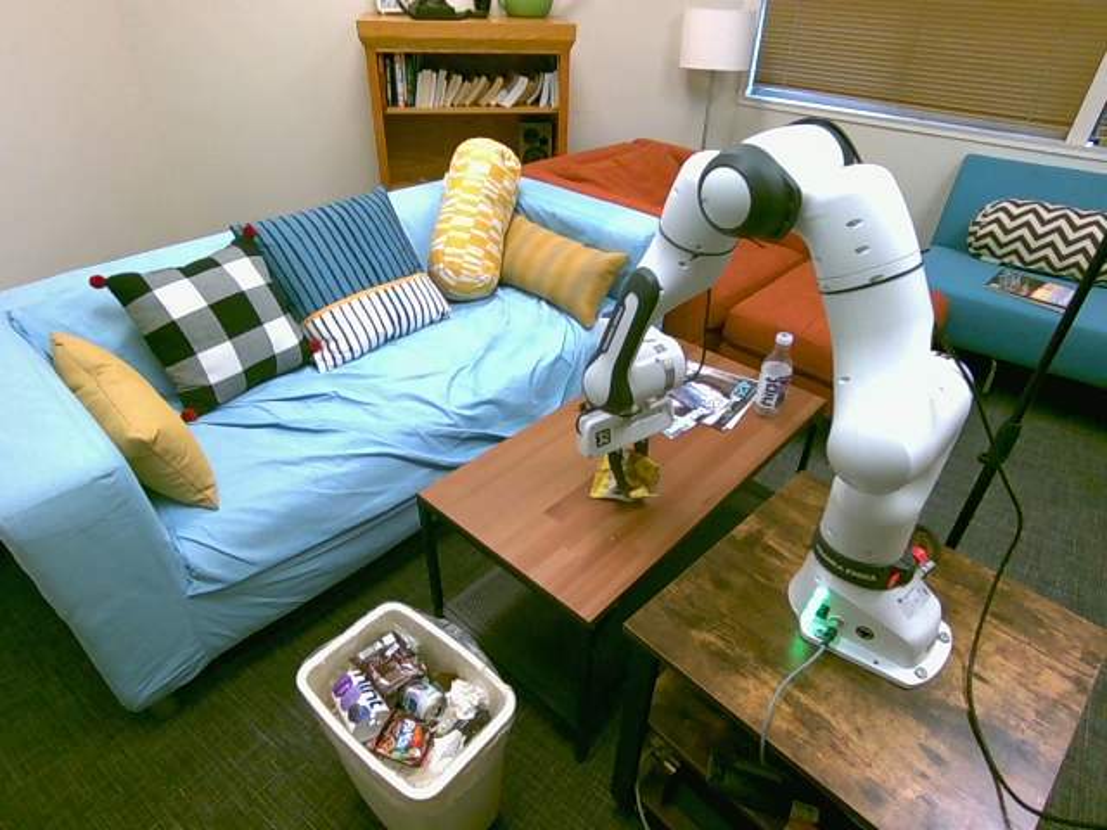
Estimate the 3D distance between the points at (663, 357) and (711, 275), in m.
0.18
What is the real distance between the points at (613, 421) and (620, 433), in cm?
3.2
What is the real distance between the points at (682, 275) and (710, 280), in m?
0.05
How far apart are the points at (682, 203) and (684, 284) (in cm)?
10.9
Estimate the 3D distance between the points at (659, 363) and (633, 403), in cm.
7.8
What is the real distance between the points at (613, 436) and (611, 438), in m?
0.004
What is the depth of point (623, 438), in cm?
125.0
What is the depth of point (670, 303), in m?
0.96
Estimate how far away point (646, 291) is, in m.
0.96
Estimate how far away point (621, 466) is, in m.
1.28
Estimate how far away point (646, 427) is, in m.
1.27
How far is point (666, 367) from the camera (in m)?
1.09
